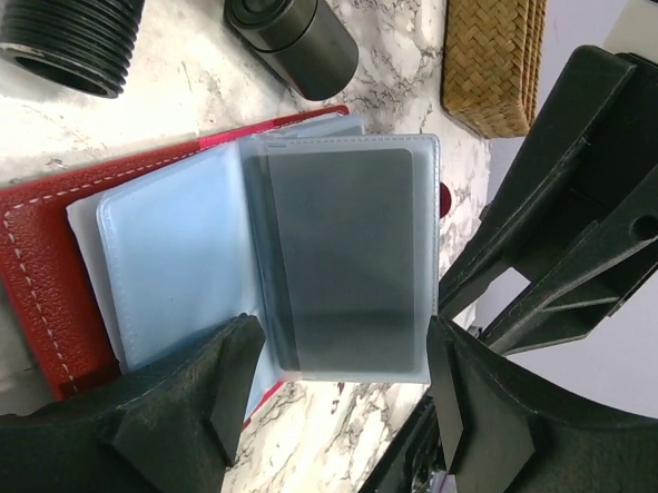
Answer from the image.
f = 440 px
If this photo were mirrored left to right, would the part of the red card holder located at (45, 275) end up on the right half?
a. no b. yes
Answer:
b. yes
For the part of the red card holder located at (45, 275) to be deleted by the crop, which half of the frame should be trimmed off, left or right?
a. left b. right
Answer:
a. left
